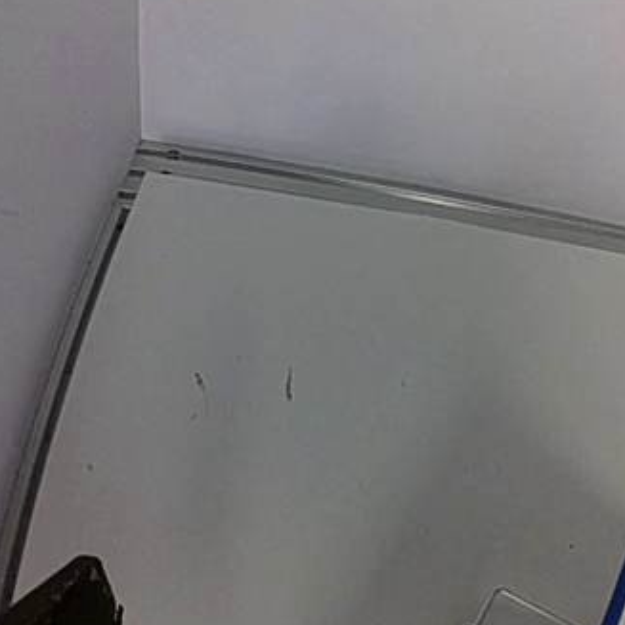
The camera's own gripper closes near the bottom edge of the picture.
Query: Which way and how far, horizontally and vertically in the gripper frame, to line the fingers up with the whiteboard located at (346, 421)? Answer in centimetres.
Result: left: 3.9 centimeters, then down: 19.9 centimeters
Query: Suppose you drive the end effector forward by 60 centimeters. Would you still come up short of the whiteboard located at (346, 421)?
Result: no
